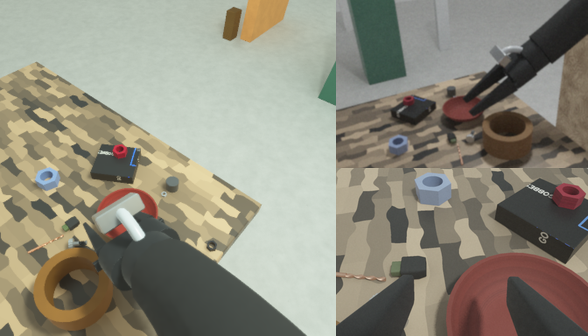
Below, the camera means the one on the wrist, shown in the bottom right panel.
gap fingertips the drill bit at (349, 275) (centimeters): 11
